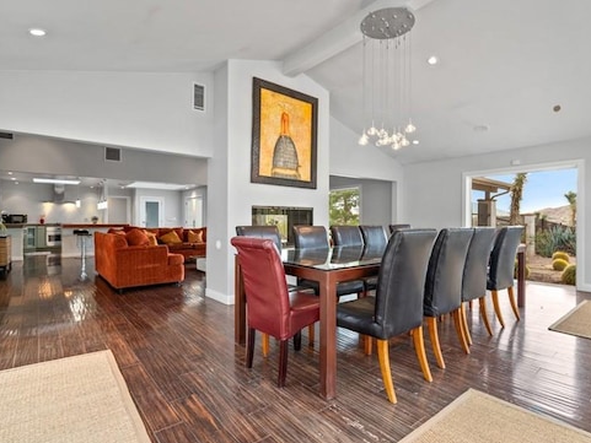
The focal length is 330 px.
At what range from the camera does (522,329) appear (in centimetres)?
324

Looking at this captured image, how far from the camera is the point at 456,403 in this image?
6.32 ft

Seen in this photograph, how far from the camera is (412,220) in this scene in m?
7.79

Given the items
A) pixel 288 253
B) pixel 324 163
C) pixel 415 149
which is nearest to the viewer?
pixel 288 253

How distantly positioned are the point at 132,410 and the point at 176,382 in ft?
1.22

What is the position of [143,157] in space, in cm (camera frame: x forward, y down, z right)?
(765, -141, -332)

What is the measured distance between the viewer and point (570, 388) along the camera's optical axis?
2.06 m

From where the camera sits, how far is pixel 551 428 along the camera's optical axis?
1646 millimetres

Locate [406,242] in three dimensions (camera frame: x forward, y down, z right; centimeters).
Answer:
(201, 13, 70)

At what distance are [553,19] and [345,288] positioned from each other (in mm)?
3616

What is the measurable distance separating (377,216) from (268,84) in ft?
16.4

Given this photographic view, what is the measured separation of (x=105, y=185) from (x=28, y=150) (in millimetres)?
4608

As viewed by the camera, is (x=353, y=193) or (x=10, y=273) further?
(x=353, y=193)

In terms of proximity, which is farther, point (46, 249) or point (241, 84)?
point (46, 249)

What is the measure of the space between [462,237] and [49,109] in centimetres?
467

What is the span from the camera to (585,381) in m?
2.15

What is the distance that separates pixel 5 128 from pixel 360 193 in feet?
24.3

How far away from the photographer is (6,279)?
646 centimetres

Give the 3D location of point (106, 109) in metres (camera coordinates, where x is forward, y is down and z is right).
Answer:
(4.47, -1.43, -2.39)

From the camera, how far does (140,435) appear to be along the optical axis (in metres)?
1.77

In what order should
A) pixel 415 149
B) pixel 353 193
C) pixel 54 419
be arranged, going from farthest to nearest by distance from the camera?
pixel 353 193
pixel 415 149
pixel 54 419

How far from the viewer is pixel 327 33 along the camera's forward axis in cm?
415

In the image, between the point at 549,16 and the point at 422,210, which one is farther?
the point at 422,210
